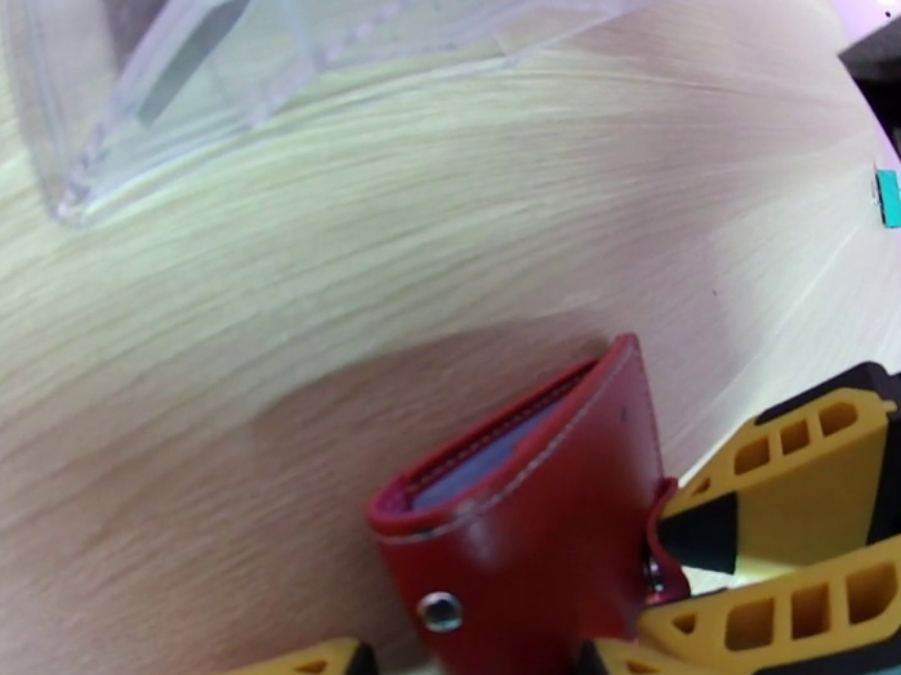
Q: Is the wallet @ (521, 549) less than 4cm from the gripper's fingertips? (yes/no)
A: yes
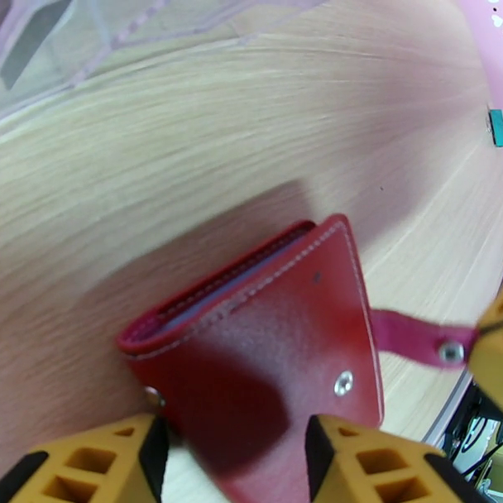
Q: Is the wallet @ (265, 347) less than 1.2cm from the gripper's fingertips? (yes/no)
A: no
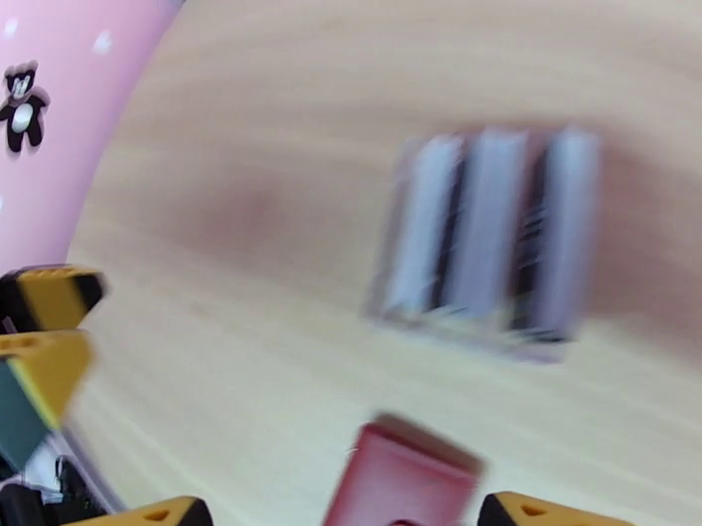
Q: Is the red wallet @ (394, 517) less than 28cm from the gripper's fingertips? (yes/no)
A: yes
